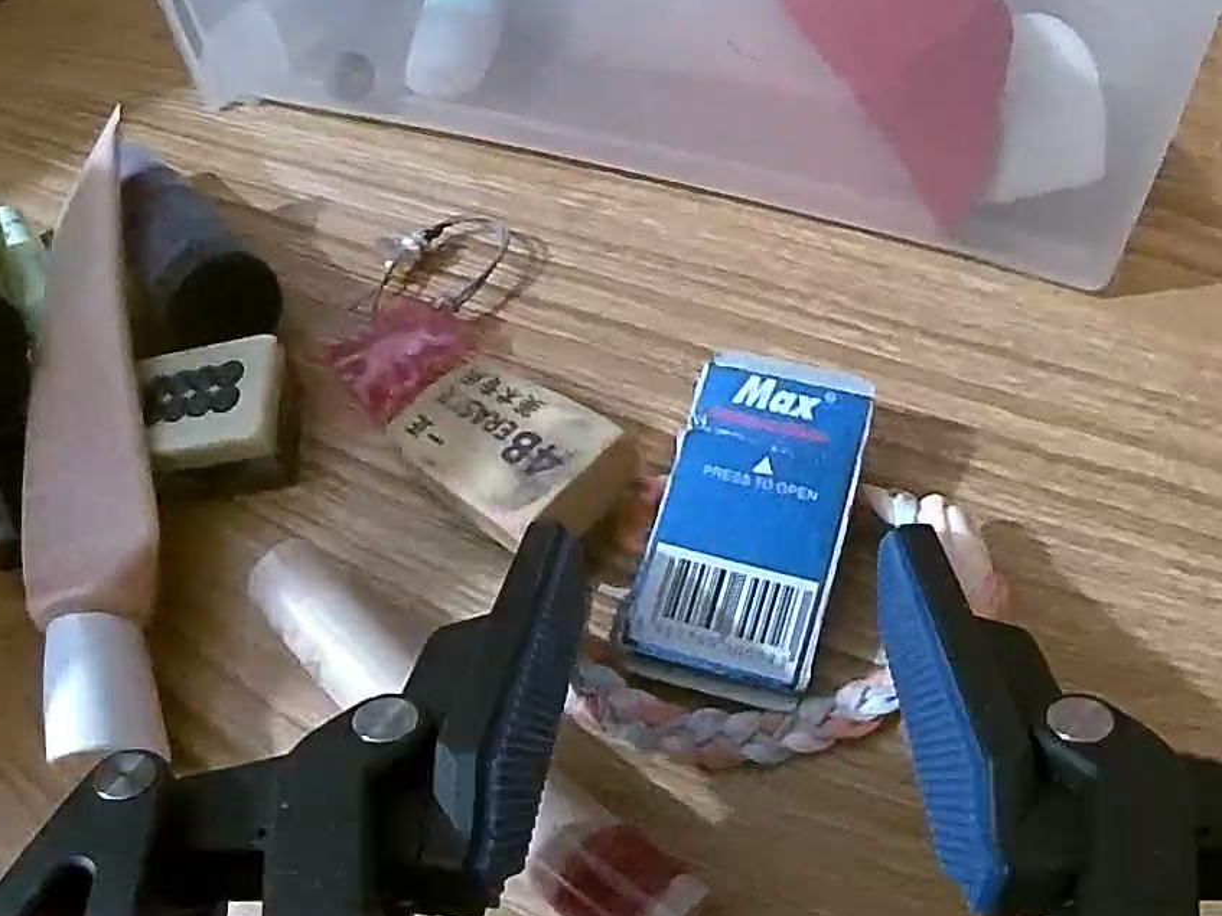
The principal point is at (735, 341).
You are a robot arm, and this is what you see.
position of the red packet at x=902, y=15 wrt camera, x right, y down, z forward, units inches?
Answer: (1.2, -2.1, 5.6)
